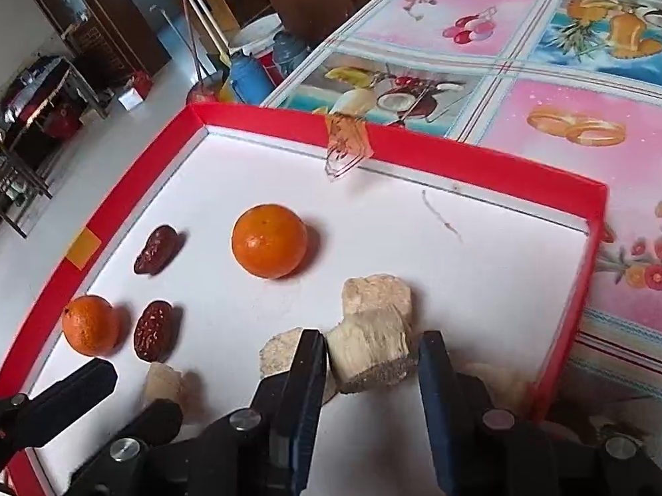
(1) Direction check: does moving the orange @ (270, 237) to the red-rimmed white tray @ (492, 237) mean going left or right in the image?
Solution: Right
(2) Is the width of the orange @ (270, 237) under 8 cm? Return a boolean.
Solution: True
